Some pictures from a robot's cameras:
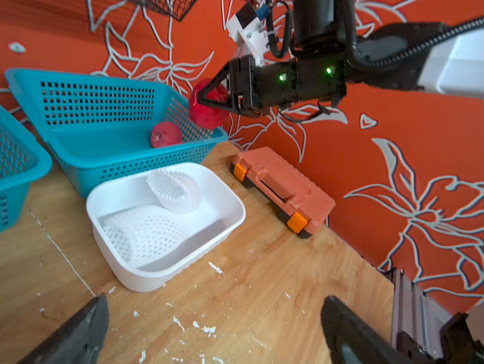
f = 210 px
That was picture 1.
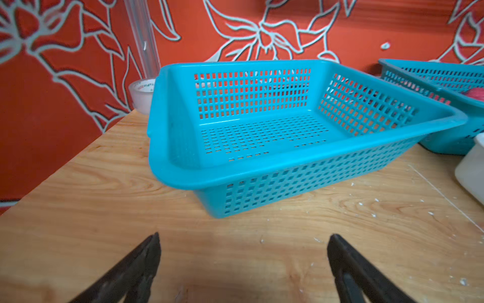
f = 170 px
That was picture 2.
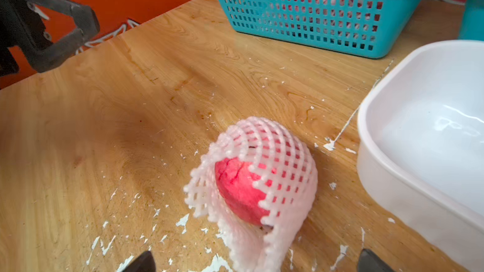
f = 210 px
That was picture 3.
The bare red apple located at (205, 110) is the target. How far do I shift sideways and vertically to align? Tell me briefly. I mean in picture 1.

Shift 1.7 centimeters to the left and 3.1 centimeters up.

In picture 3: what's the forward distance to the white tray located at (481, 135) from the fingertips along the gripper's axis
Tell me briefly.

Close to 11.7 centimeters.

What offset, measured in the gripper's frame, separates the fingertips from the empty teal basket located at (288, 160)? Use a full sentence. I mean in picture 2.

Shift 3.2 centimeters to the right, 2.3 centimeters up and 4.5 centimeters forward.

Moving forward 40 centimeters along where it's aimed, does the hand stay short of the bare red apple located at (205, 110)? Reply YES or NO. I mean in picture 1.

NO

